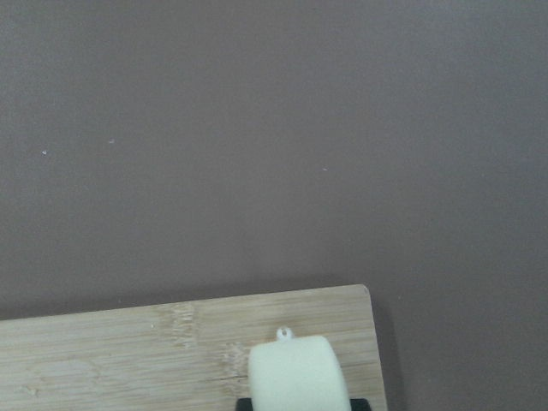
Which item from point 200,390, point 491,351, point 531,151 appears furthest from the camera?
point 531,151

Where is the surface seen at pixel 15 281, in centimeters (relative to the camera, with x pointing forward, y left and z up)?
(20.1, 13.1, -3.7)

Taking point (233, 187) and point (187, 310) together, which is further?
point (233, 187)

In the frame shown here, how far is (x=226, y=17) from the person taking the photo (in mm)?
233

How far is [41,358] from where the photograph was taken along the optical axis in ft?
0.579

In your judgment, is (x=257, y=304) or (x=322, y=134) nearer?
(x=257, y=304)

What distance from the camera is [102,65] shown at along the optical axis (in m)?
0.227

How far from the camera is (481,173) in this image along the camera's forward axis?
21.2 cm

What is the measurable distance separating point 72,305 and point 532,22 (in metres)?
0.299

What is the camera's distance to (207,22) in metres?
0.233

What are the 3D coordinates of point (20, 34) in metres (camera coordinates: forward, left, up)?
(0.232, 0.149, 0.102)

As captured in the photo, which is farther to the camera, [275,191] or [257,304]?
[275,191]

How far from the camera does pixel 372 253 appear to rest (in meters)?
0.203

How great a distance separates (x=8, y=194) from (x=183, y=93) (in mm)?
108

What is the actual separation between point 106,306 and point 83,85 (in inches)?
4.86

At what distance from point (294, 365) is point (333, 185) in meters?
0.099

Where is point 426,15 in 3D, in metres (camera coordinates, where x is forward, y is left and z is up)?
(0.233, -0.090, 0.113)

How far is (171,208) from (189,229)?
0.050ft

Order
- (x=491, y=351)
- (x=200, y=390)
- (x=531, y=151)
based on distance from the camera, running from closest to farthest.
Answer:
(x=200, y=390), (x=491, y=351), (x=531, y=151)

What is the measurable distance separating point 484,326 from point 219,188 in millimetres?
150

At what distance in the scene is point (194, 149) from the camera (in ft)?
0.708

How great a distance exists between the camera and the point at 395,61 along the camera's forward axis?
0.227 metres

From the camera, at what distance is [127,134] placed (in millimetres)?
218
